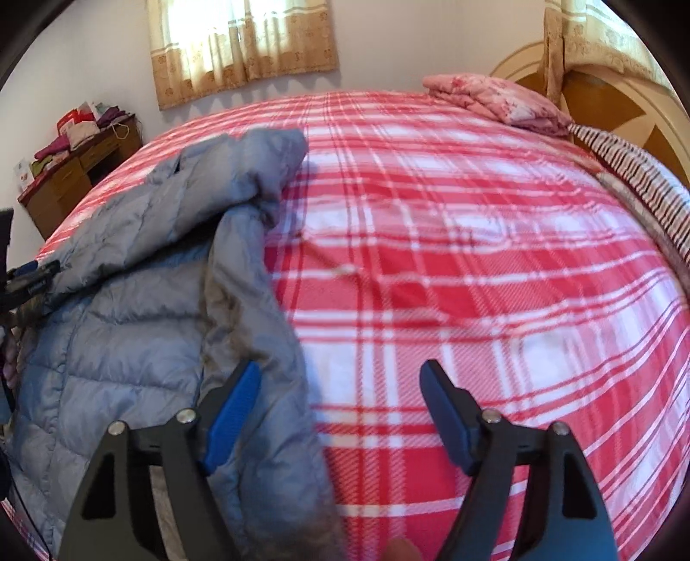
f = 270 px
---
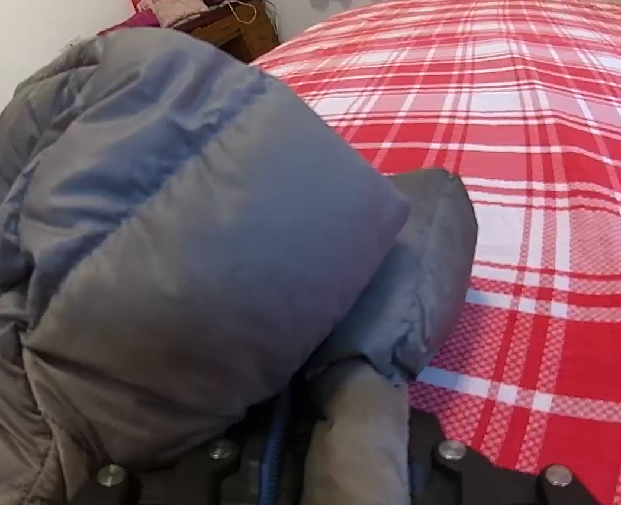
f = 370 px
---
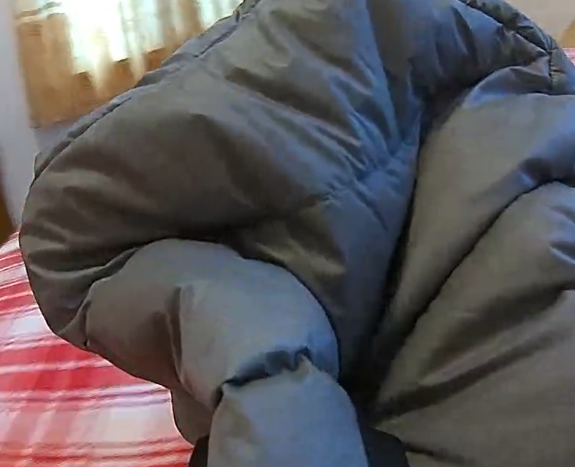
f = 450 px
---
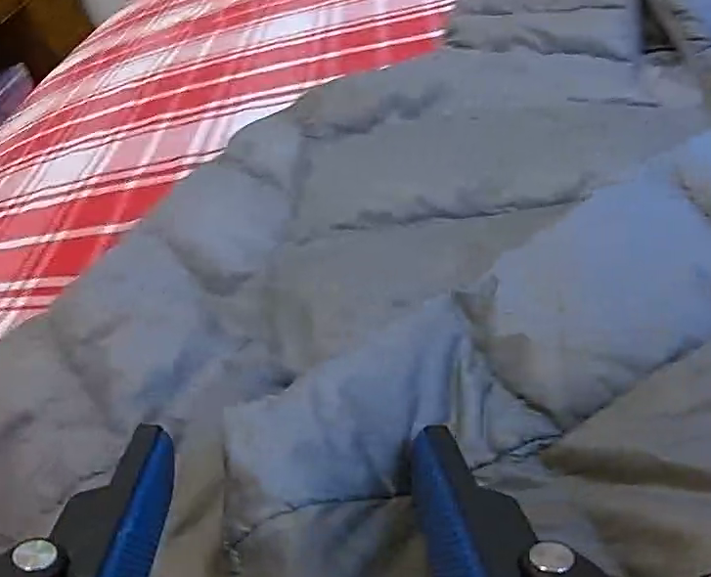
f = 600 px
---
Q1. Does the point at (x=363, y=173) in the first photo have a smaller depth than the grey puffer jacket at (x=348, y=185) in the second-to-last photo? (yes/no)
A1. no

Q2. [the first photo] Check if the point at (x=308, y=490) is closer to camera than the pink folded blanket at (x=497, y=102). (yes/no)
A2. yes

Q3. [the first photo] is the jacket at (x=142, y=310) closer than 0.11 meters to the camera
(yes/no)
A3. no

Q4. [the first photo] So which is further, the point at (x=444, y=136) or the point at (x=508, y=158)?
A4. point at (x=444, y=136)

